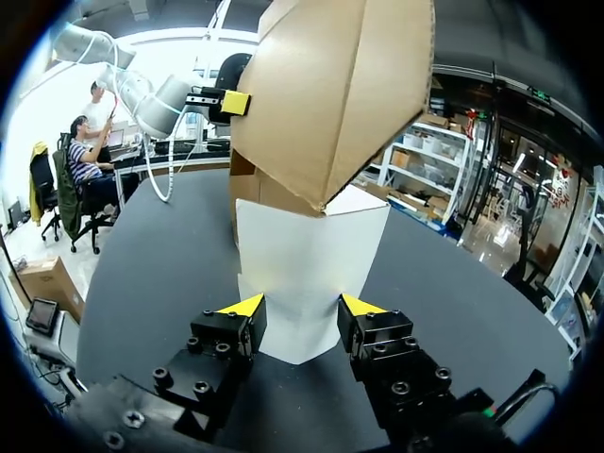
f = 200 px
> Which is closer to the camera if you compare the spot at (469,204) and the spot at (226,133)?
the spot at (469,204)
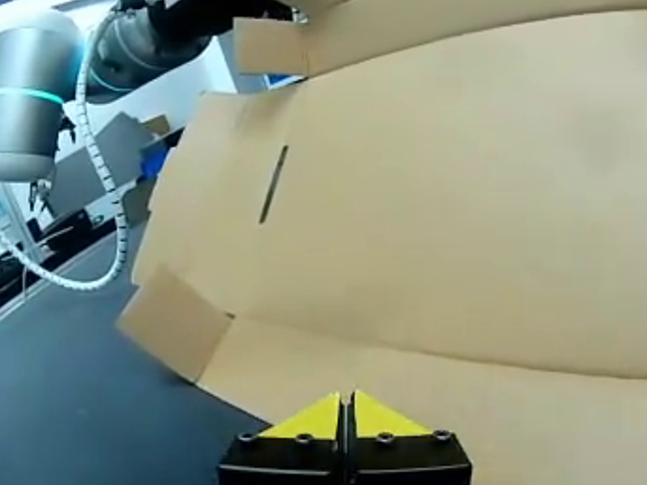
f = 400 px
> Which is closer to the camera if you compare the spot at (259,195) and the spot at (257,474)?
the spot at (257,474)
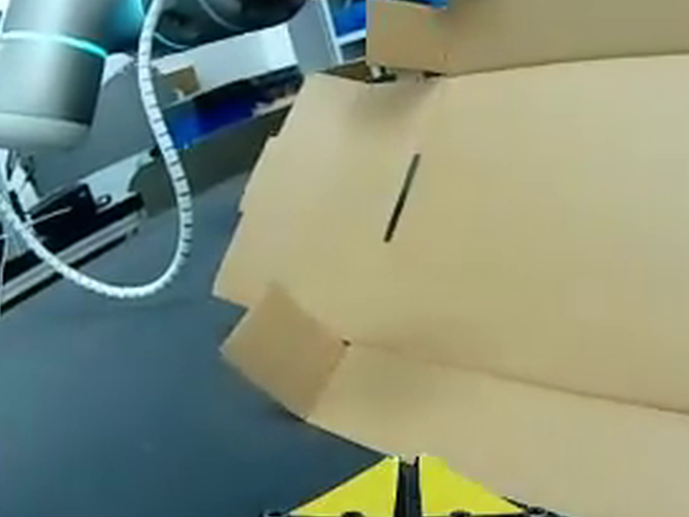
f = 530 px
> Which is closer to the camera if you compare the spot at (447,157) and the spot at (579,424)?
the spot at (579,424)
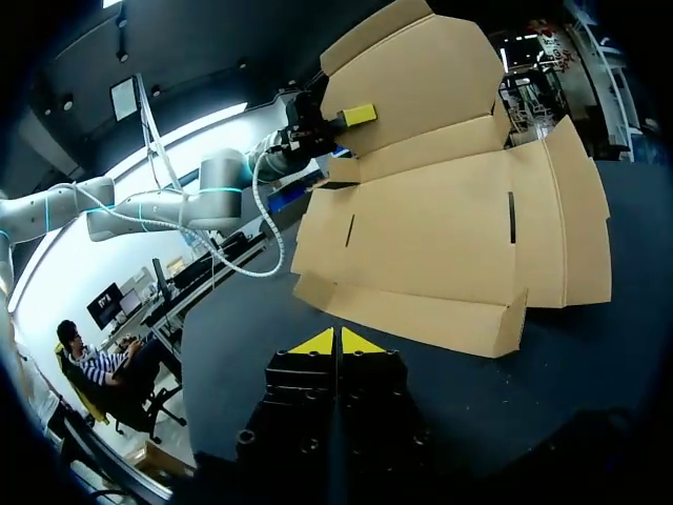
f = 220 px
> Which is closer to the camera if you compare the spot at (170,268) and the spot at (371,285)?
the spot at (371,285)
